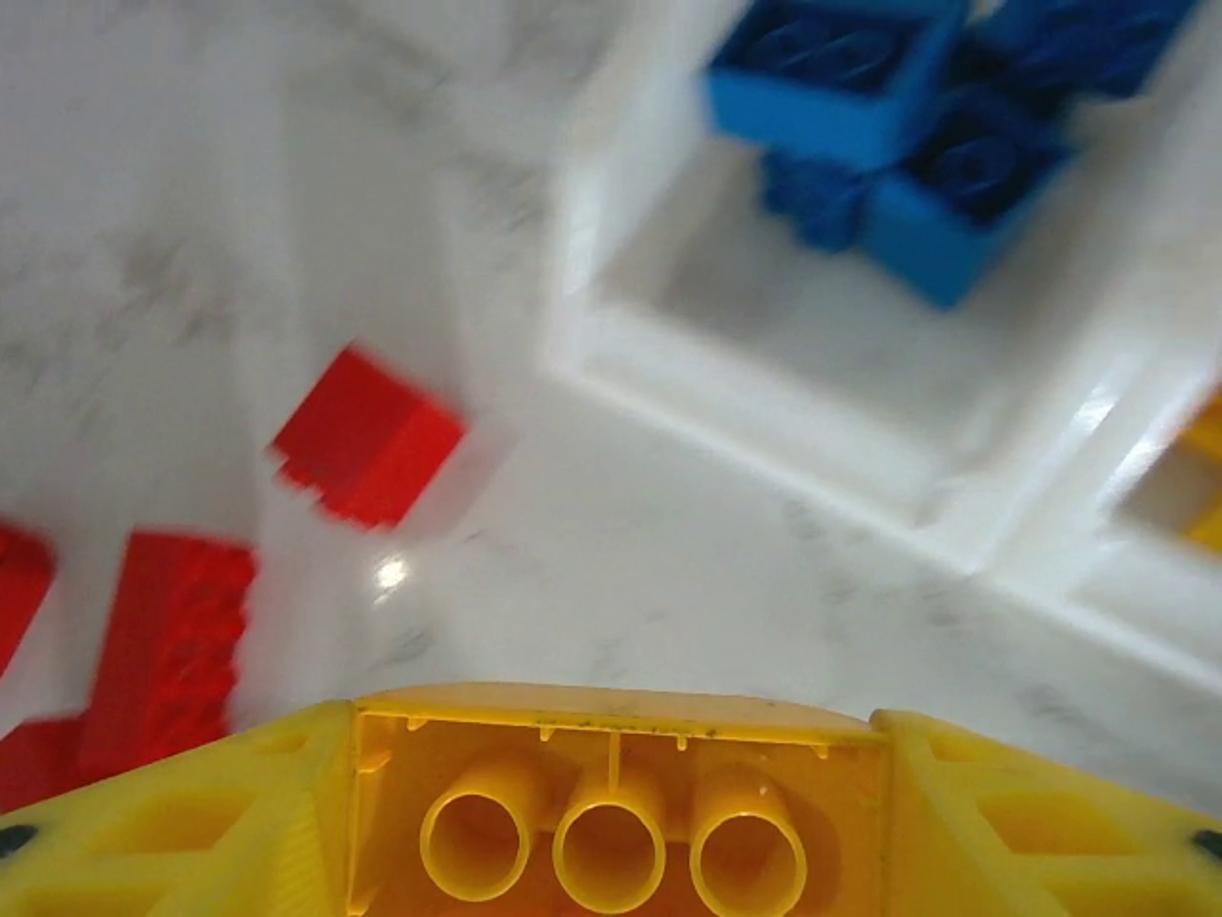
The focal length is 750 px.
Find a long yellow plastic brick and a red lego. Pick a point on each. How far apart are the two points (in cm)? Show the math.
Long yellow plastic brick: at (447, 801), depth ~ 8.6 cm
Red lego: at (367, 440), depth ~ 20.2 cm
Difference across the image ~ 6.5 cm
Depth difference = 20.2 - 8.6 = 11.6 cm
Distance = sqrt(difference across the image**2 + depth difference**2) = sqrt(6.5**2 + 11.6**2) = 13.3 cm
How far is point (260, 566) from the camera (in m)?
0.234
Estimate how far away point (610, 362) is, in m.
0.189
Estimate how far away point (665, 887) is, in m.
0.089
